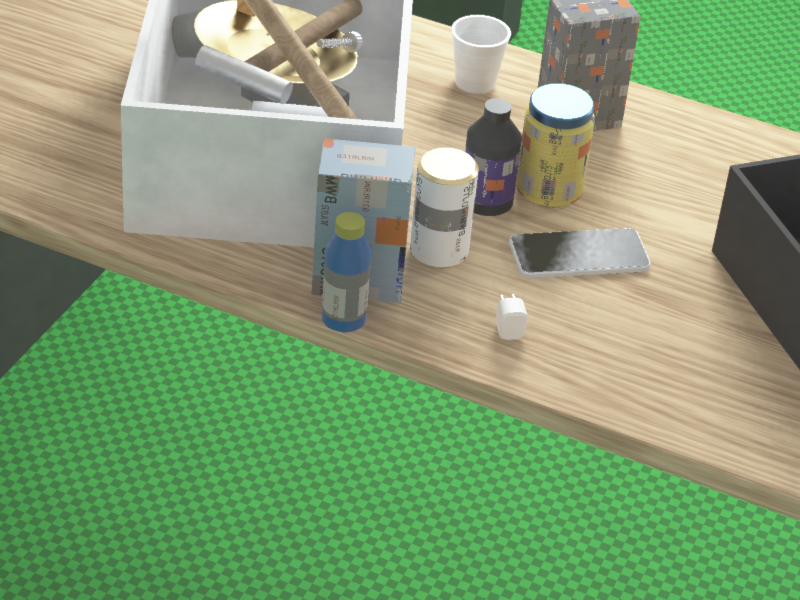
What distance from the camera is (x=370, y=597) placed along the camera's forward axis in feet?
8.752

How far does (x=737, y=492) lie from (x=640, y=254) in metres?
0.350

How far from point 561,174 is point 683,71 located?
1534mm

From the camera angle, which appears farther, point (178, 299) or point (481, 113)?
point (178, 299)

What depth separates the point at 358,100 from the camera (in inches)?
95.92

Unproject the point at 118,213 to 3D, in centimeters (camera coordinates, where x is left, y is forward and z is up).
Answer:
(31.7, 223.4, 9.7)

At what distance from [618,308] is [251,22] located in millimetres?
571

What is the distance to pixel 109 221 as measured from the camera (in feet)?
7.290

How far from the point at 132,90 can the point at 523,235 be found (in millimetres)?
467

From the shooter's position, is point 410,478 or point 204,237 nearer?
point 204,237

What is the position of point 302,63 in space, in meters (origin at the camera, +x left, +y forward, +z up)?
(0.108, 2.200, 0.262)

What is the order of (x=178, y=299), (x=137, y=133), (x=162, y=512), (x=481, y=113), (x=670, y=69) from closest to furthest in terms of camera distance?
(x=137, y=133) → (x=481, y=113) → (x=162, y=512) → (x=178, y=299) → (x=670, y=69)

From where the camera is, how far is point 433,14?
3.726 meters

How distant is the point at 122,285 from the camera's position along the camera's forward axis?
313.3cm

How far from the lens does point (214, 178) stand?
2.157 metres

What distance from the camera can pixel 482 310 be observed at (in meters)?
2.148

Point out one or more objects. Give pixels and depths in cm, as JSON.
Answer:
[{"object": "bottle", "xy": [494, 157], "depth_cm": 222.6}, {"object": "can", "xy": [443, 207], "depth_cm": 214.0}]

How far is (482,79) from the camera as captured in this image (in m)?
2.454
